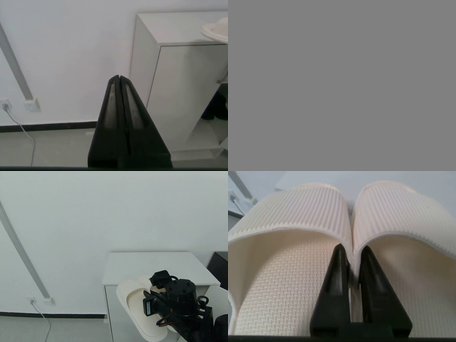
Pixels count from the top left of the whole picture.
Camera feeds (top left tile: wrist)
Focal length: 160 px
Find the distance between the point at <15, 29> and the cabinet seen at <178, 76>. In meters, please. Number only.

0.563

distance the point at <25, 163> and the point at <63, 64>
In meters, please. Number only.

0.545

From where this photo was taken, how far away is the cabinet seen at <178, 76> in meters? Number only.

0.433

